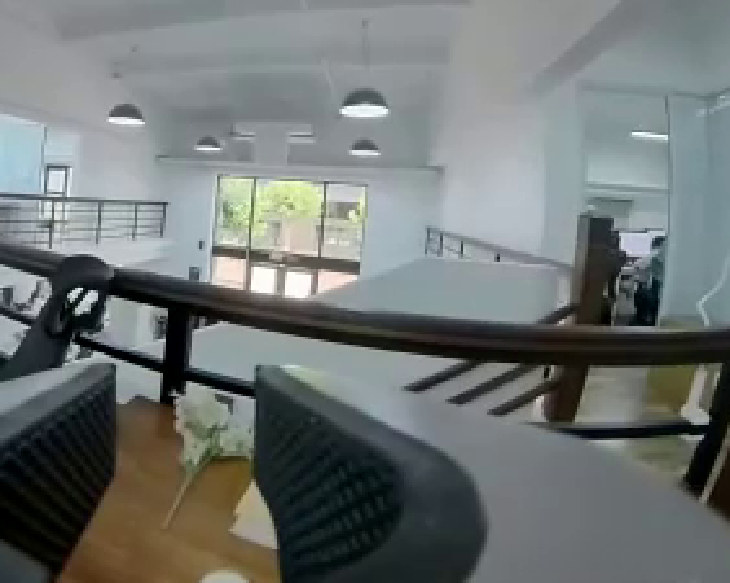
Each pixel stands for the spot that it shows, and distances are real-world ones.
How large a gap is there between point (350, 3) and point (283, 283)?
14.151 feet

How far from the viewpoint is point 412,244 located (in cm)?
679.7

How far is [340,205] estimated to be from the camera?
6.393 metres

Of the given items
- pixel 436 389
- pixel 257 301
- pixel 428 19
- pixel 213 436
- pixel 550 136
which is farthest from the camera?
pixel 428 19

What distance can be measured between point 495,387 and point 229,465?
6.405 ft

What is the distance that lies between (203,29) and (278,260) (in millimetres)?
3776

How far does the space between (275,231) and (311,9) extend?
11.554ft

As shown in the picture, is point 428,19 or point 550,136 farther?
point 428,19

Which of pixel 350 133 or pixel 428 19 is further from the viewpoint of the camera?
pixel 350 133

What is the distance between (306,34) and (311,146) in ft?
6.208

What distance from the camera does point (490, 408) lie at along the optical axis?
2.443m

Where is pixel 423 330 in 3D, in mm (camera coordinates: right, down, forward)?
(121, 81, 898)

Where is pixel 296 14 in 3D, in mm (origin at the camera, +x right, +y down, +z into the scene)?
(-570, -3245, 3956)

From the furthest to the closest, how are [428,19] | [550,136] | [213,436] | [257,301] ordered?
[428,19] → [550,136] → [257,301] → [213,436]

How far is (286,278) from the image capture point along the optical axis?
21.367ft

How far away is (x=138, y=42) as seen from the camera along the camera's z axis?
4083 millimetres

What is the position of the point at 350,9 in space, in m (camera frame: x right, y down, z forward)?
(0.086, -3.062, 3.804)

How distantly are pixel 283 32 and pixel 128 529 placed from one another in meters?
5.339

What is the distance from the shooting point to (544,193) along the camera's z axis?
10.773ft

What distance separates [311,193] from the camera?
20.606 ft

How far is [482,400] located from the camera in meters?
2.431

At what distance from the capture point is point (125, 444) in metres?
0.685

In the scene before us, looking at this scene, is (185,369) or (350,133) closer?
(185,369)
